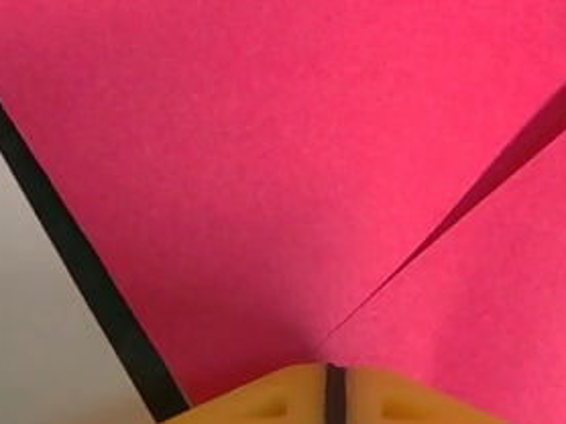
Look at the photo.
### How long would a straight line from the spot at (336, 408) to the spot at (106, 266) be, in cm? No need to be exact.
approx. 3 centimeters

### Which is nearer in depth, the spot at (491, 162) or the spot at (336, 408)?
the spot at (336, 408)

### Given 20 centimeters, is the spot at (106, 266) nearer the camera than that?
yes

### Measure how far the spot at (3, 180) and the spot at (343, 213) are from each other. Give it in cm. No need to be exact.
approx. 4 centimeters

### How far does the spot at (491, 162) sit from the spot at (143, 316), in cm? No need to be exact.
approx. 5 centimeters

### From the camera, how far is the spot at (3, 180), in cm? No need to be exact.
approx. 9 centimeters

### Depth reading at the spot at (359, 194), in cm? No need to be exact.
approx. 10 centimeters

